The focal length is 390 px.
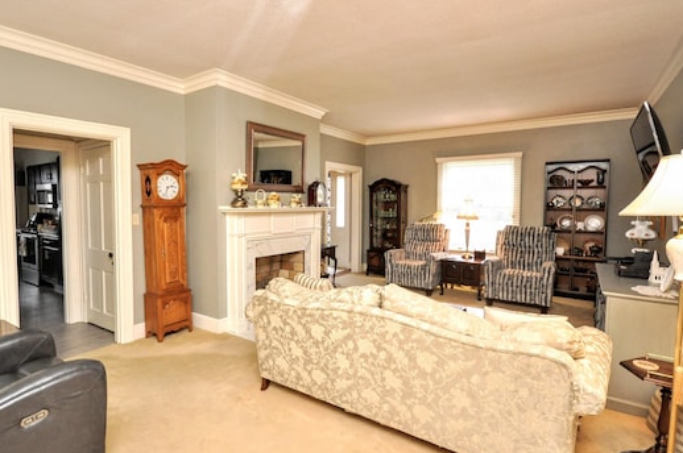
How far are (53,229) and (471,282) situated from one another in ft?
20.8

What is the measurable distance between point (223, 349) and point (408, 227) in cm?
383

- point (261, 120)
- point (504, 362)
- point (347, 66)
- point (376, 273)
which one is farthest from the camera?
point (376, 273)

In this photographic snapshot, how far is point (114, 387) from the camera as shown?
280 centimetres

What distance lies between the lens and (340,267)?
7553 mm

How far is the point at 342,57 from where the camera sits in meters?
3.37

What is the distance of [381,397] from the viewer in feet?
7.46

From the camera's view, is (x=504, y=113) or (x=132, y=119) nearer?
(x=132, y=119)

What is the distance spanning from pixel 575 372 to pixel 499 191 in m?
5.07

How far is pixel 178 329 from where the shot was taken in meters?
3.96

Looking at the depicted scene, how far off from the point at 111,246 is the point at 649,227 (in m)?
5.59

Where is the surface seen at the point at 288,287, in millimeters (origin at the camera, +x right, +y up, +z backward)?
(-374, -419, -2661)

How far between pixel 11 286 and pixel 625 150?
717cm

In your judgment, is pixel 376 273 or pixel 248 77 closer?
pixel 248 77

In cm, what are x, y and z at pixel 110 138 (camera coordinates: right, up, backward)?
(-217, 82, -346)

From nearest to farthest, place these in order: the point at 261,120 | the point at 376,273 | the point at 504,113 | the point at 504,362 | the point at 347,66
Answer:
the point at 504,362 → the point at 347,66 → the point at 261,120 → the point at 504,113 → the point at 376,273

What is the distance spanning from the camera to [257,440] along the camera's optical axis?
2.27 meters

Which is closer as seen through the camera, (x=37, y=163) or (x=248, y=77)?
(x=248, y=77)

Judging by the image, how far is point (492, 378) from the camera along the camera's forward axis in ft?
6.30

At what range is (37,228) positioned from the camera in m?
5.96

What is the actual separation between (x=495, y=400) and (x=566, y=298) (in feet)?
15.4

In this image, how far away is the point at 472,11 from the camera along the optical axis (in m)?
2.62

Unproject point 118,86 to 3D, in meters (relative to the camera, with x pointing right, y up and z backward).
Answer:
(-2.10, 1.32, -3.47)
